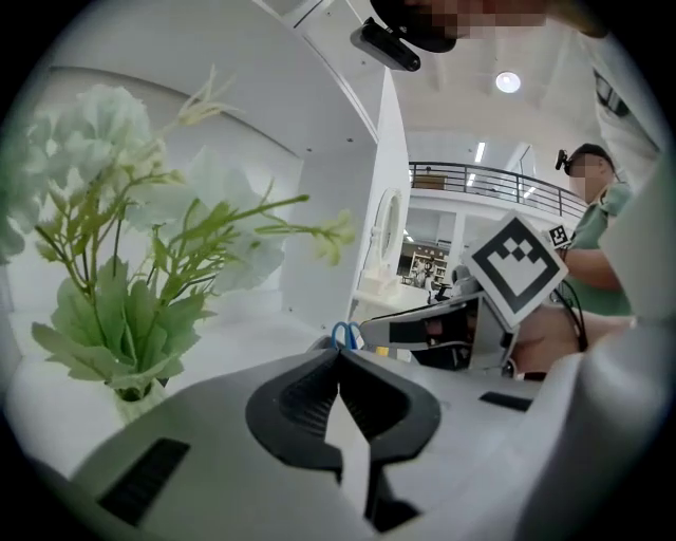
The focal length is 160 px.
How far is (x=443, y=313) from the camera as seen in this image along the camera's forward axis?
112mm

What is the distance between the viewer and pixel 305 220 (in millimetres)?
435

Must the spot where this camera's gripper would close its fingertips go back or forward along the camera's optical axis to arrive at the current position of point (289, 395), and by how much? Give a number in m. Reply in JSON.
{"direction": "back", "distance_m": 0.053}

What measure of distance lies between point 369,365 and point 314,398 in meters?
0.036

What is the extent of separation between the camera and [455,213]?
119.68 inches

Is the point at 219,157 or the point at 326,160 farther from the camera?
the point at 326,160

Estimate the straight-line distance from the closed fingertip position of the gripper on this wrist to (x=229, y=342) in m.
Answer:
0.310

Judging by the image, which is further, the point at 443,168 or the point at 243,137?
the point at 443,168

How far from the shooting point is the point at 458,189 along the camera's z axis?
3100 millimetres

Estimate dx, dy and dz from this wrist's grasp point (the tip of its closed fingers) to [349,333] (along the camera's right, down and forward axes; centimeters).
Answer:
(1.2, 5.2, 15.0)

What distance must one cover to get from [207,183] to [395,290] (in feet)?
4.288

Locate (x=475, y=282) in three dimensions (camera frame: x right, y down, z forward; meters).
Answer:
(0.111, 0.009, 0.104)

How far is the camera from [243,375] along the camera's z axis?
0.063 metres

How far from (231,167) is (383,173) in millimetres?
1085

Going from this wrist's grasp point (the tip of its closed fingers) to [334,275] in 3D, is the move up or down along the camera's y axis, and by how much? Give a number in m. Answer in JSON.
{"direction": "up", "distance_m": 0.044}

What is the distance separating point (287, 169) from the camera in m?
0.412

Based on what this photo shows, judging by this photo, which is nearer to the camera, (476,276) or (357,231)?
(476,276)

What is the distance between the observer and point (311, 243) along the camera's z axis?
0.425 metres

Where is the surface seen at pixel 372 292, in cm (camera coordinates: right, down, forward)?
(22.5, 13.5, 100.7)

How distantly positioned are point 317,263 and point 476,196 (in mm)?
4287

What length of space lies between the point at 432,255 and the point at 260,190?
468.7cm

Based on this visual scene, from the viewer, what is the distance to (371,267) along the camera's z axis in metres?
1.089

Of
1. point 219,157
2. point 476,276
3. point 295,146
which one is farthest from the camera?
point 295,146

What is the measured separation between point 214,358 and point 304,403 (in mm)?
278

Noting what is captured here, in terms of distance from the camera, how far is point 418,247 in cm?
433.5

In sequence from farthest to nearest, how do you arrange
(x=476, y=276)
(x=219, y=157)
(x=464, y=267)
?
(x=219, y=157)
(x=464, y=267)
(x=476, y=276)

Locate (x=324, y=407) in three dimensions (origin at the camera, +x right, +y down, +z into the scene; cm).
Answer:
(-0.8, 8.8, 8.5)
